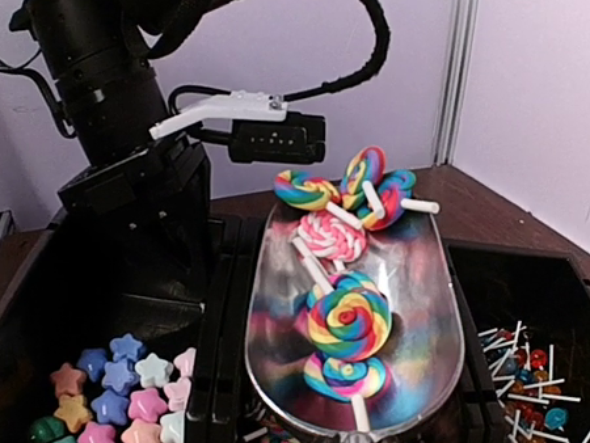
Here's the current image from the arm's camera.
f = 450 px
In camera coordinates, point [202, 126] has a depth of 25 centimeters.
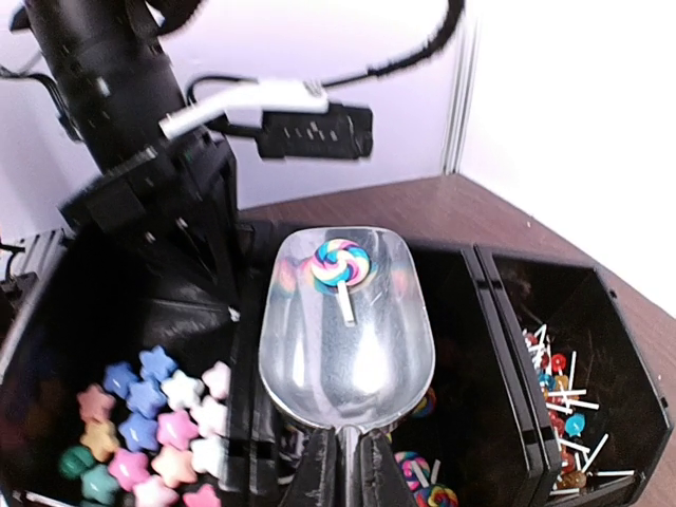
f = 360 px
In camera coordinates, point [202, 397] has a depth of 18 centimeters.
